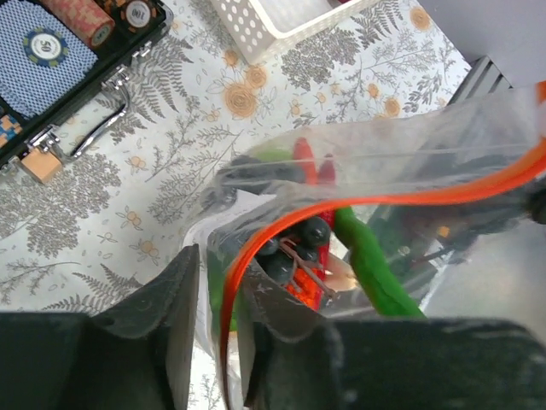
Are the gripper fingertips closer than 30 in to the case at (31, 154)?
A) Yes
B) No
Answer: A
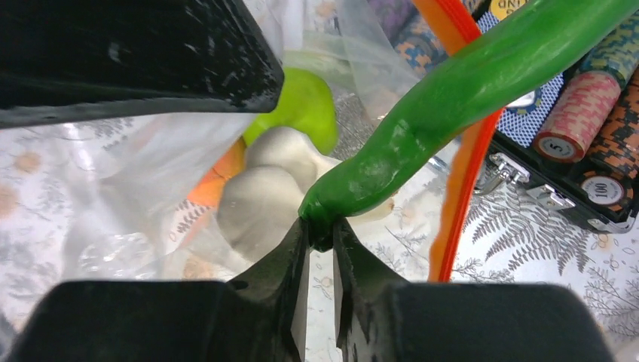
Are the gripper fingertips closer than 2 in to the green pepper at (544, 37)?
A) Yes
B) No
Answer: B
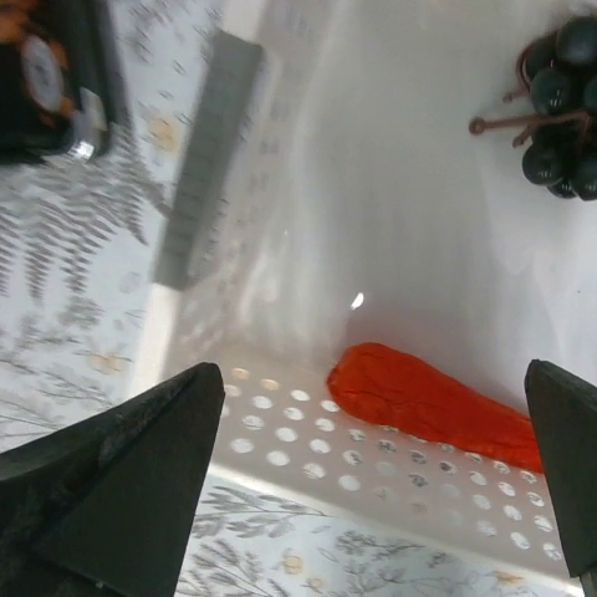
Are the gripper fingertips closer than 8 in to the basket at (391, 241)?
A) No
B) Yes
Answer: B
